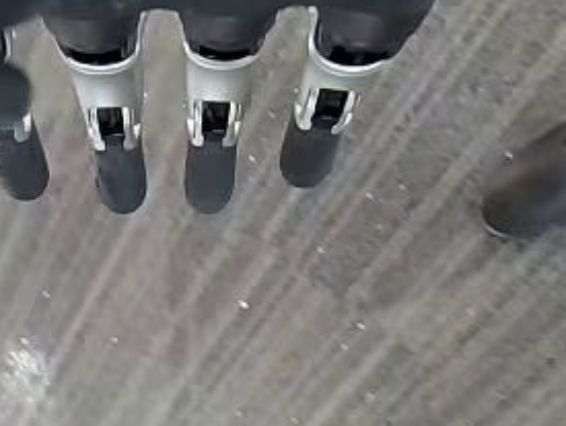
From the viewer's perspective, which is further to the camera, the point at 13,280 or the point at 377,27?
the point at 13,280

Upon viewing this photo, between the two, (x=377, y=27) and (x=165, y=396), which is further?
(x=165, y=396)

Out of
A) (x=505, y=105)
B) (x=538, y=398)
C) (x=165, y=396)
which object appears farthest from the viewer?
(x=165, y=396)

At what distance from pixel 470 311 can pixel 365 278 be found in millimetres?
102

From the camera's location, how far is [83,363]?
2.719ft

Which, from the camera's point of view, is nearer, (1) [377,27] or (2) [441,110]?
(1) [377,27]

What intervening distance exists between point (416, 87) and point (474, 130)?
0.208ft

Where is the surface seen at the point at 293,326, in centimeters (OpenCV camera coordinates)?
(1.1, 12.7, 73.2)

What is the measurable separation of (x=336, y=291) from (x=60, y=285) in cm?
35.4

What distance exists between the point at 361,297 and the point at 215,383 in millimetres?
215

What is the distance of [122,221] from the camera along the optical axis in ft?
2.472

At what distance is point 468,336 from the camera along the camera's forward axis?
686mm

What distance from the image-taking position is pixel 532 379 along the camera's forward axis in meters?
0.683

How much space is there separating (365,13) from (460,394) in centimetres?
63.4

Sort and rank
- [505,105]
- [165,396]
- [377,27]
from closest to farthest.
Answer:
[377,27] → [505,105] → [165,396]

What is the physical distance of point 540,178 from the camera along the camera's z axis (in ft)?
1.961

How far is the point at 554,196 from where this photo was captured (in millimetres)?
595

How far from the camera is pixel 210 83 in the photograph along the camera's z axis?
0.586 ft

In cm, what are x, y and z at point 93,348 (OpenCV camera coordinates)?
(-24.7, 17.8, 81.7)

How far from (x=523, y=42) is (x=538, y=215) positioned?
0.143 meters

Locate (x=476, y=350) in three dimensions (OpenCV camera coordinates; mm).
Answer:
(188, 140, 689)

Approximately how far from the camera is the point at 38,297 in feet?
2.692

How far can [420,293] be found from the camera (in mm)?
686
